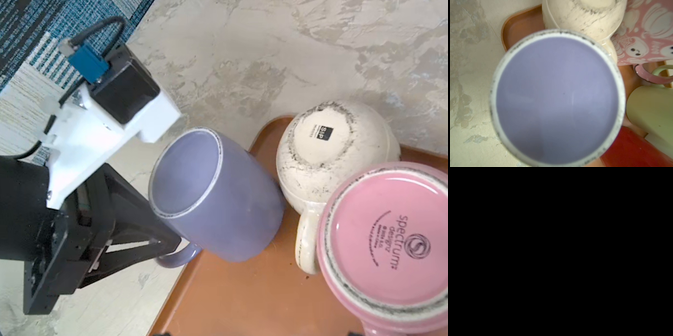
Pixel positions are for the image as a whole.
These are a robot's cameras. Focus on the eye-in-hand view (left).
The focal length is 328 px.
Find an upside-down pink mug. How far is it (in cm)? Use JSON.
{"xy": [400, 236], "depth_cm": 17.2}
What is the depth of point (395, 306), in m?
0.156
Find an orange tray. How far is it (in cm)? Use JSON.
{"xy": [250, 321], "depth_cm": 30.7}
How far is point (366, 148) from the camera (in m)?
0.234
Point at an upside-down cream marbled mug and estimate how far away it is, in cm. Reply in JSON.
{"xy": [330, 146], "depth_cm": 24.2}
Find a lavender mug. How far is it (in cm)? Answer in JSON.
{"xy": [219, 195], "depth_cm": 24.1}
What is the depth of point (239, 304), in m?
0.319
